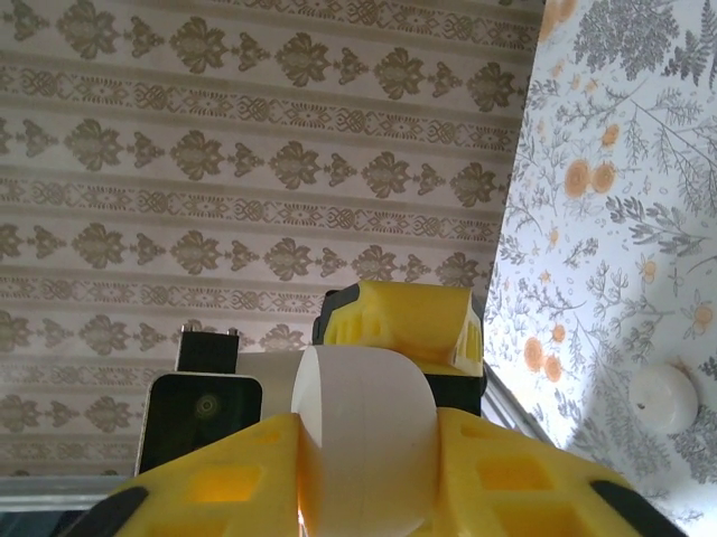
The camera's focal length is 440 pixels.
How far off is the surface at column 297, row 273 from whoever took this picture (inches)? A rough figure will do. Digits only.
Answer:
27
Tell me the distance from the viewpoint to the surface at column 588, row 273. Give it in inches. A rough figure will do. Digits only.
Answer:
17
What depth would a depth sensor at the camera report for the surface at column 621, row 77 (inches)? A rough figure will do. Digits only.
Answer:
16
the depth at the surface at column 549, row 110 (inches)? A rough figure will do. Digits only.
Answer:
20
